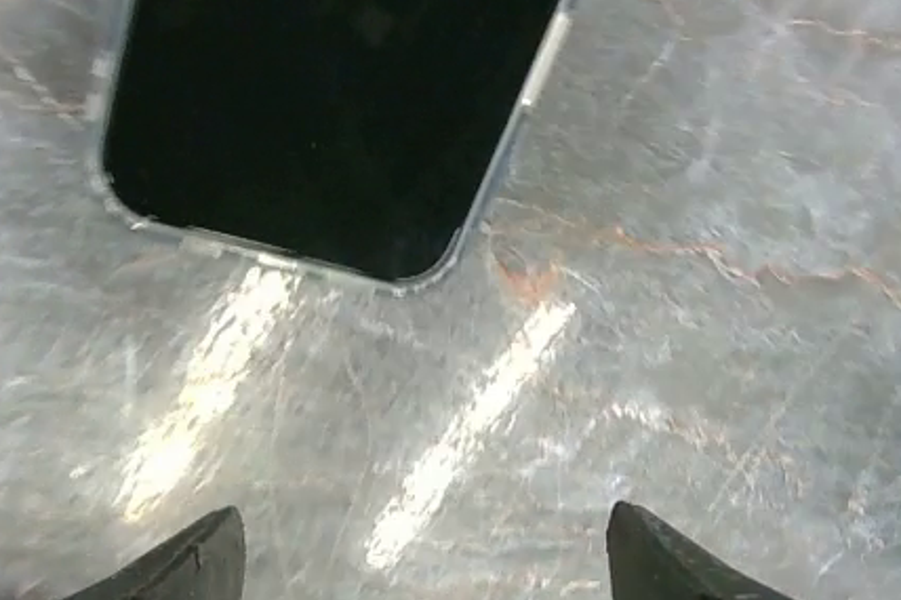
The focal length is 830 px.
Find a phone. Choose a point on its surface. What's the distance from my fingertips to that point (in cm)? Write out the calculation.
Where the fingertips would meet: pixel (426, 525), depth ≈ 14.9 cm
Phone: pixel (342, 85), depth ≈ 14.5 cm
Forward = object depth - fingertip depth = 14.5 - 14.9 = -0.4 cm
Right of the fingertips ≈ -1.5 cm
Down from the fingertips ≈ -7.8 cm
Total distance = √(forward² + right² + down²) = √((-0.4)² + (-1.5)² + (-7.8)²) = 8.0 cm
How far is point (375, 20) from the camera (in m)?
0.142
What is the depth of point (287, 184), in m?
0.151
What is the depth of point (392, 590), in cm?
23.1
